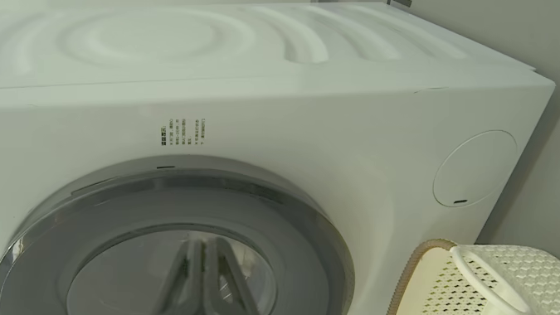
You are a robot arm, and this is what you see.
Prompt: Estimate the camera's range to pixel (164, 99). Answer in a sentence.
Response: The camera is 379 mm from pixel (164, 99).

Prompt: Give me the direct distance from pixel (516, 167) to pixel (262, 236). Tell me briefly.
Response: roughly 359 mm

Prompt: At what distance from the camera does pixel (558, 96) appear? Answer in a sentence.
Response: The camera is 541 mm from pixel (558, 96).

Prompt: I'd like the distance from the camera to pixel (152, 221). Answer in a sentence.
Response: The depth is 427 mm.

Prompt: how about pixel (292, 124), is it farther than 600 mm from the camera
Return a boolean.
Response: false

Prompt: Could you figure out which of pixel (516, 167) and pixel (474, 249) is farther away? Answer in a sentence.
Response: My answer is pixel (516, 167).

